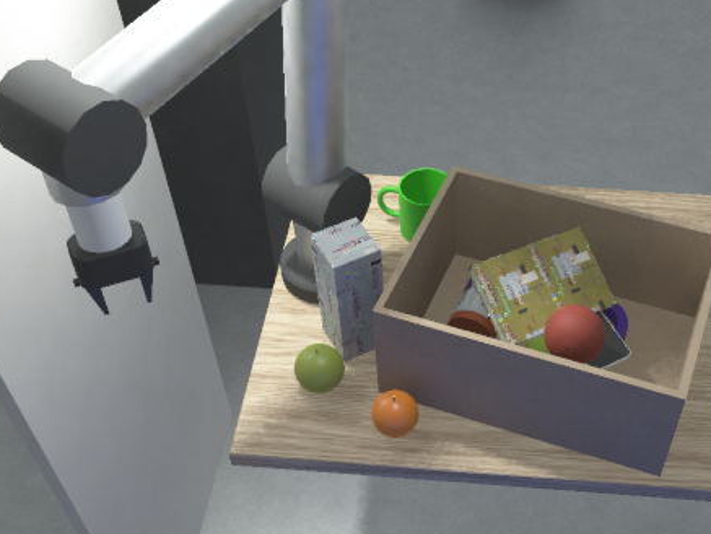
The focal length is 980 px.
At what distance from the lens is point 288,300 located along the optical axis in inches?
58.78

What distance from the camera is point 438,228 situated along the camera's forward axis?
1.401 m

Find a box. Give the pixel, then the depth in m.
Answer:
(347, 285), 1.298 m

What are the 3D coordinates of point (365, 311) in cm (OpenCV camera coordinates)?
(1.4, 6.2, 135.0)

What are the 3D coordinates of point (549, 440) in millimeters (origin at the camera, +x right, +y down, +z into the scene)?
(258, 231, 1277)

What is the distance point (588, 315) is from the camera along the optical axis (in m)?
1.222

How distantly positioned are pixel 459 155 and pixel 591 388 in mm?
1794

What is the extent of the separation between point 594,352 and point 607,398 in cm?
7.4

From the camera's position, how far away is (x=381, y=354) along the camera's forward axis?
129.6cm

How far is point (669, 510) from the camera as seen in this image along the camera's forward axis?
2.033 meters

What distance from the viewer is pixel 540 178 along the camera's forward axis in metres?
2.809

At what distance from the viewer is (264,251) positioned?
246.6cm

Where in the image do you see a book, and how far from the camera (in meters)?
(539,284), 1.306 meters

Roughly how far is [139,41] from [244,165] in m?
1.218

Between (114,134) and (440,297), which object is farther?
(440,297)

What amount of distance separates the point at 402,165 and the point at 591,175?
1.794 ft

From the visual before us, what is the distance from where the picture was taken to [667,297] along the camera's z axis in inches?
55.50
